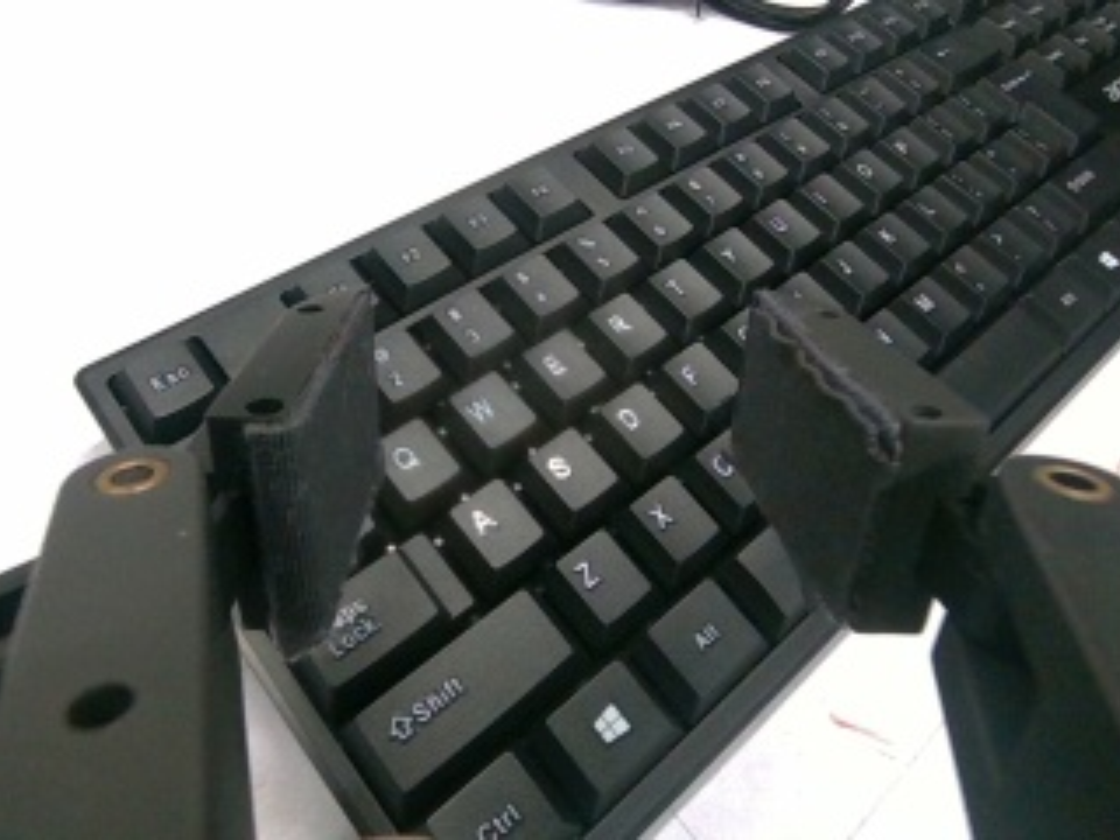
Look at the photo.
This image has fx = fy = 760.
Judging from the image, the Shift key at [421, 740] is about 3.8 cm long.
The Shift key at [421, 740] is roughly 1.7 cm across.
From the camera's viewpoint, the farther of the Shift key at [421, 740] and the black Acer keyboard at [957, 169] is the black Acer keyboard.
